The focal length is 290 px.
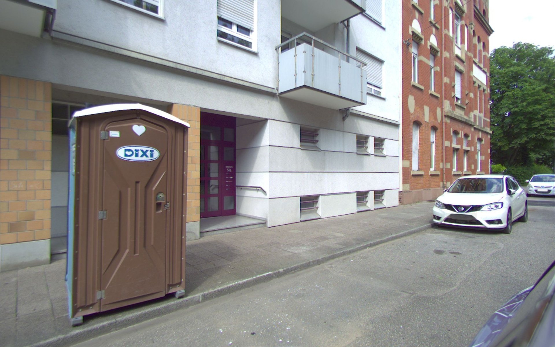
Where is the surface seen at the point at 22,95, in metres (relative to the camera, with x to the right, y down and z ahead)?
(-3.85, -1.10, 4.39)

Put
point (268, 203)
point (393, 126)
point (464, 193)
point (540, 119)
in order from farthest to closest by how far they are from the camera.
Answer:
point (540, 119), point (393, 126), point (464, 193), point (268, 203)

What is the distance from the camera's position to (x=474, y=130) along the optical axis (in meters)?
19.5

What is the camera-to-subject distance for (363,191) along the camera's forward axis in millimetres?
11003

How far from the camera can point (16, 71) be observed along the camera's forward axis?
434 cm

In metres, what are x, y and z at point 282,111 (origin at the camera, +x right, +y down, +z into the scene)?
(0.23, -1.57, 7.98)

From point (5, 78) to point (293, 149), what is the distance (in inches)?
242

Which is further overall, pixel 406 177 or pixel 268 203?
pixel 406 177

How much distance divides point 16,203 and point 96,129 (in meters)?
2.67

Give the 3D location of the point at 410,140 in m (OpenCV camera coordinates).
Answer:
(6.35, -1.32, 13.36)

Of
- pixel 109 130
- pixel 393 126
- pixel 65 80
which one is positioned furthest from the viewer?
pixel 393 126

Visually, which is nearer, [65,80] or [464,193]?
[65,80]

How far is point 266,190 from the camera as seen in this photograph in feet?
25.3

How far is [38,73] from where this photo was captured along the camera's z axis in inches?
178

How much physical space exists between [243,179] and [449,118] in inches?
540

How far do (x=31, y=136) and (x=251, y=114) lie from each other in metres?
4.33

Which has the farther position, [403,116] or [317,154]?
[403,116]

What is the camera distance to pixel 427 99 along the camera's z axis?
14.7m

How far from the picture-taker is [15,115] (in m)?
4.35

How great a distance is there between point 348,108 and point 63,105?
7.89 metres

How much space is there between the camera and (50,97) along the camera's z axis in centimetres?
484

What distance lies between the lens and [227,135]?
30.4 feet

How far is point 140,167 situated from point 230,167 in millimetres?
5522
